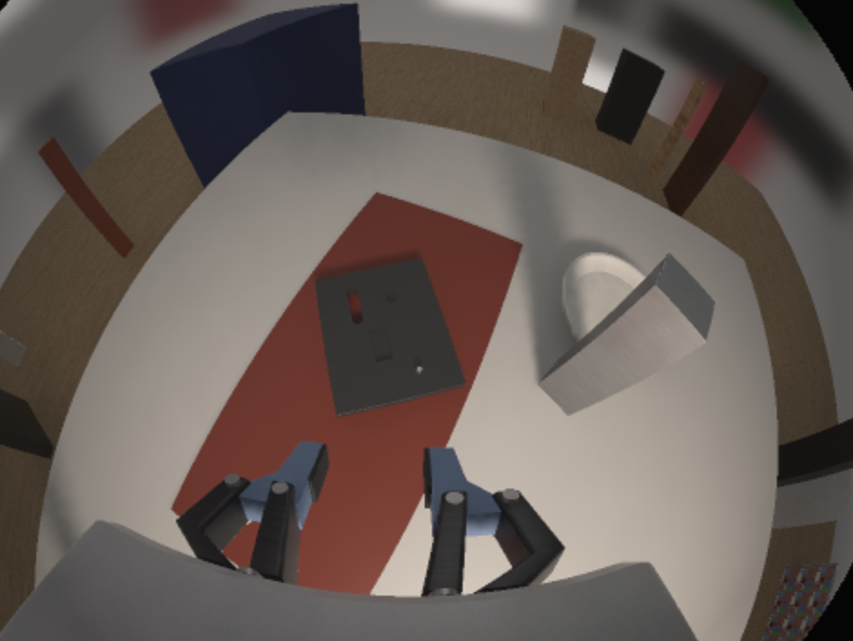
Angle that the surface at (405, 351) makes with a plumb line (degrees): 90
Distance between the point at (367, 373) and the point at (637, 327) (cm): 24.3
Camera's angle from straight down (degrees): 28
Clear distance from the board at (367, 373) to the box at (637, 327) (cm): 8.3
